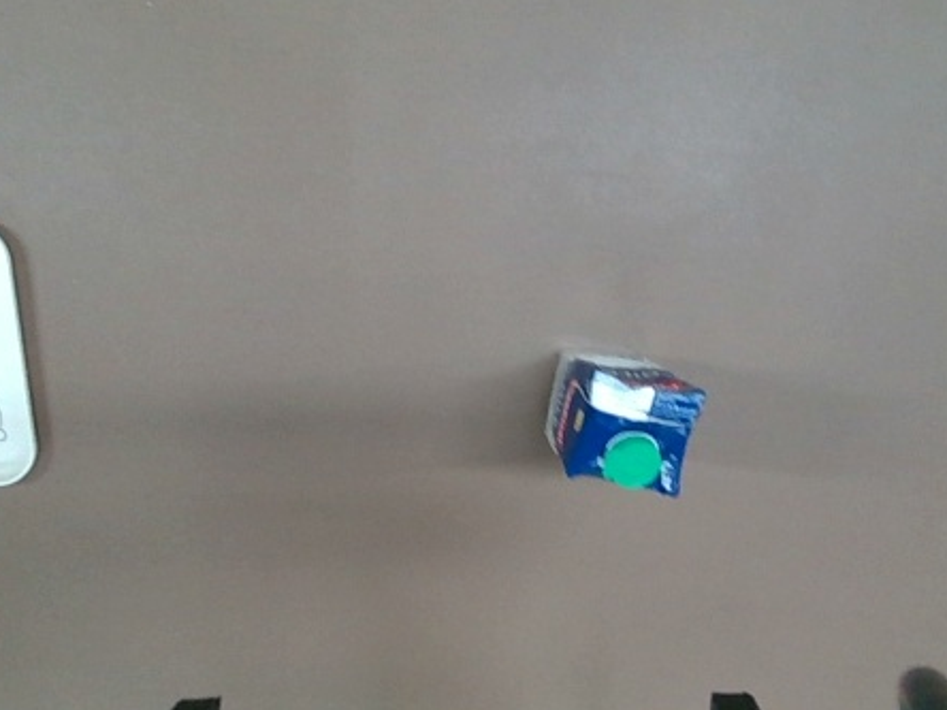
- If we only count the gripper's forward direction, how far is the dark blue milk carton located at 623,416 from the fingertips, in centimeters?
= 31.1
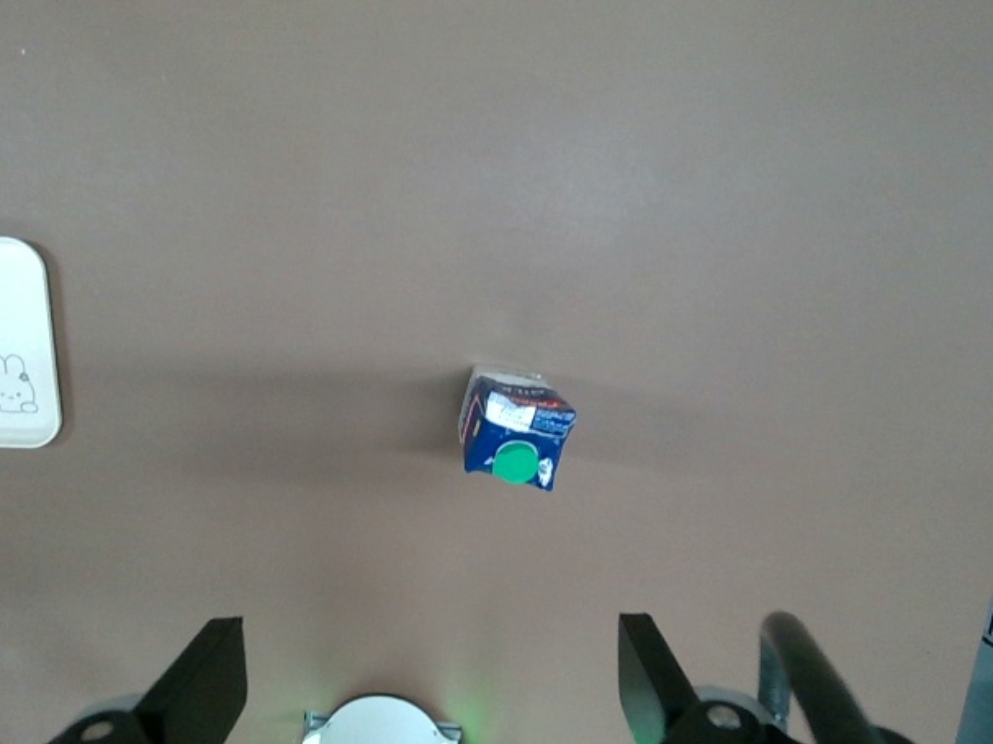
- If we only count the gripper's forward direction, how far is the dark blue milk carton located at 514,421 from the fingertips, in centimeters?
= 30.0
